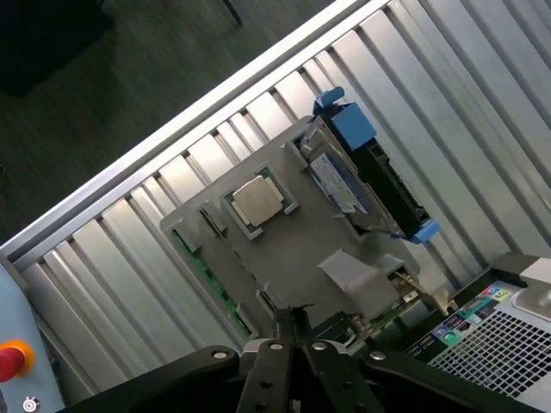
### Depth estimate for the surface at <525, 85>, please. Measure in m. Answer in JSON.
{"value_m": 0.387}

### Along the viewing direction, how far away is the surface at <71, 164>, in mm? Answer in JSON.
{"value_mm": 1202}

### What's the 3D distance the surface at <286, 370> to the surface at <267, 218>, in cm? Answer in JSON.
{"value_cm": 27.1}

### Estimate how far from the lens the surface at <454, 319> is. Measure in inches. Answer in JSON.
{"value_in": 14.2}

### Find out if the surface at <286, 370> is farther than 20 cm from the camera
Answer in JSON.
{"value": false}

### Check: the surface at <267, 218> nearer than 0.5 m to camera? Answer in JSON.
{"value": true}

